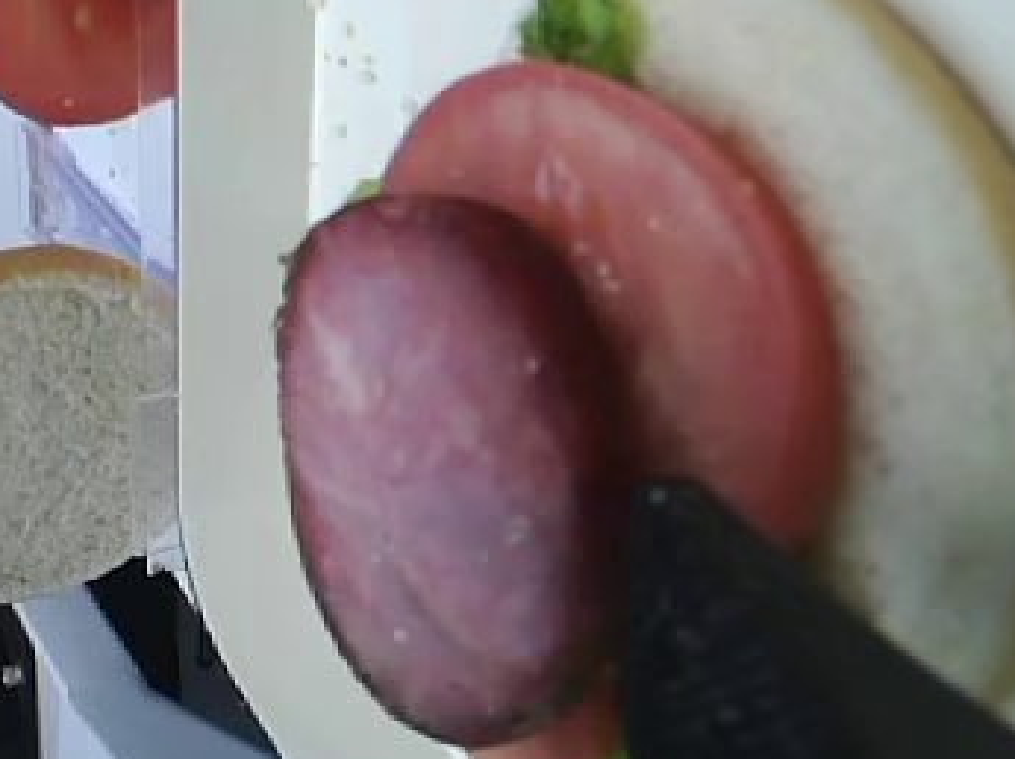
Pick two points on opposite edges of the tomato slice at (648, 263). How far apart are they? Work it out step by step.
True span ~ 5.5 cm
Endpoints: (475, 78), (841, 469)
Span in pixels = sqrt((841 - 475)**2 + (469 - 78)**2) = 536 px
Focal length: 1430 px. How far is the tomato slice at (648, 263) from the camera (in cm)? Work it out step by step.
Distance = focal length * true span / span in pixels = 1430 * 5.5 / 536 = 14.7 cm
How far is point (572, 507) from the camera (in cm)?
13.8
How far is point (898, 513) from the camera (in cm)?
13.6
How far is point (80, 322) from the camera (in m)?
0.31
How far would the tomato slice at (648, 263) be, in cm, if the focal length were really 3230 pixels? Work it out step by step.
Distance = focal length * true span / span in pixels = 3230 * 5.5 / 536 = 33.1 cm
